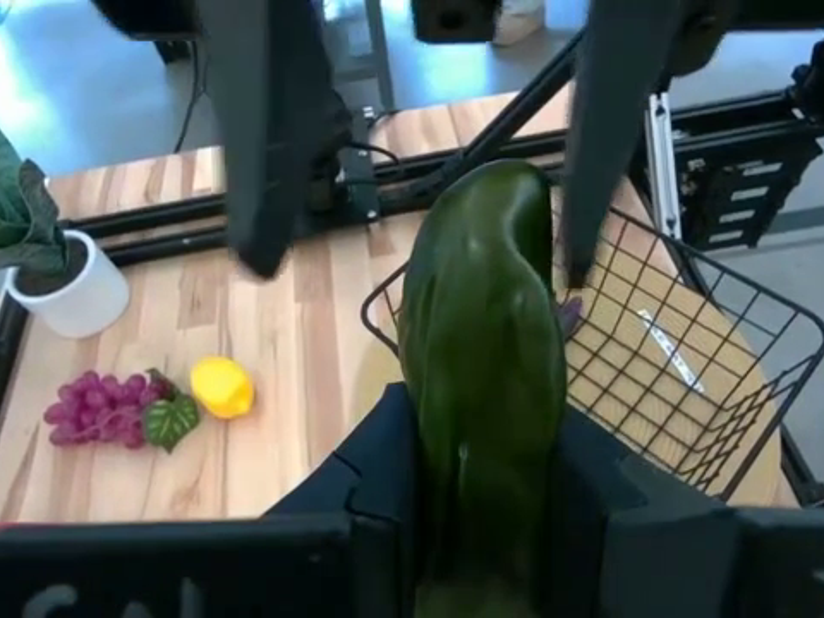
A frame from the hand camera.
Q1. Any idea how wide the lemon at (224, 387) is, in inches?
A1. For the lemon at (224, 387), the width is 2.3 in.

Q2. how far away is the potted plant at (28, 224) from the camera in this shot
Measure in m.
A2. The estimated depth of the potted plant at (28, 224) from the camera is 0.508 m.

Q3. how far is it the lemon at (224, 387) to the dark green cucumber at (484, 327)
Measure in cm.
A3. Measured point to point, the lemon at (224, 387) and the dark green cucumber at (484, 327) are 47.8 cm apart.

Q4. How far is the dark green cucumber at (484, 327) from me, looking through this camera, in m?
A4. Looking through the camera, the dark green cucumber at (484, 327) is about 0.078 m away.

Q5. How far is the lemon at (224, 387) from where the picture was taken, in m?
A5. In camera coordinates, the lemon at (224, 387) has a depth of 0.515 m.

